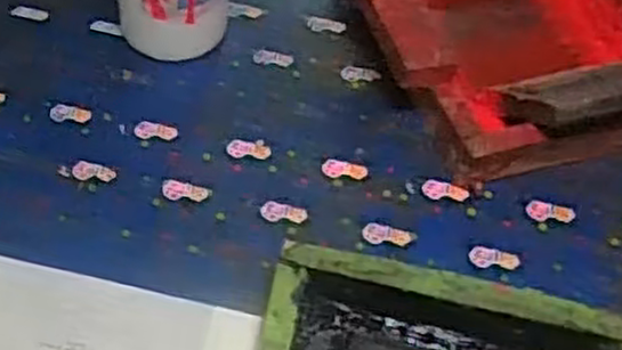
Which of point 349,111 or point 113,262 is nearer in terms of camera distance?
point 113,262

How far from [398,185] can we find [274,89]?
134mm

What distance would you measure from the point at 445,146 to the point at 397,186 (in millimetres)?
56

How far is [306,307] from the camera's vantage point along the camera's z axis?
58.0 cm

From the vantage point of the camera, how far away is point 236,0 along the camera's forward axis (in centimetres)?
75.4

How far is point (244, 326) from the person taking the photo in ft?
1.870

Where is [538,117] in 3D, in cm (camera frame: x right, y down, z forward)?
(16.4, -4.3, 64.0)

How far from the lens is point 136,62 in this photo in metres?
0.709

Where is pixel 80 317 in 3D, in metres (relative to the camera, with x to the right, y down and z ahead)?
(-0.159, 0.099, 0.561)

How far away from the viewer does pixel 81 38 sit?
2.379ft

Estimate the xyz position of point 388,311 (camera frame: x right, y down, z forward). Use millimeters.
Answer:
(51, 93, 585)

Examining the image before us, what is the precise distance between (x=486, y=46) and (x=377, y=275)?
0.296 m

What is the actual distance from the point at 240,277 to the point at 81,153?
0.167 metres

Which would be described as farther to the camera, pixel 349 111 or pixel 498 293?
pixel 349 111

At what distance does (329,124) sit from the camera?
2.246 feet

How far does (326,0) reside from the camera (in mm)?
776

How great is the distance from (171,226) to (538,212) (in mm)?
274

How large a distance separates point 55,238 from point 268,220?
0.523ft

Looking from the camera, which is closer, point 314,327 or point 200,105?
point 314,327

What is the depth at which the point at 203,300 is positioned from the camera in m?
0.583

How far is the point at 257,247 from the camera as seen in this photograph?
1.994 feet
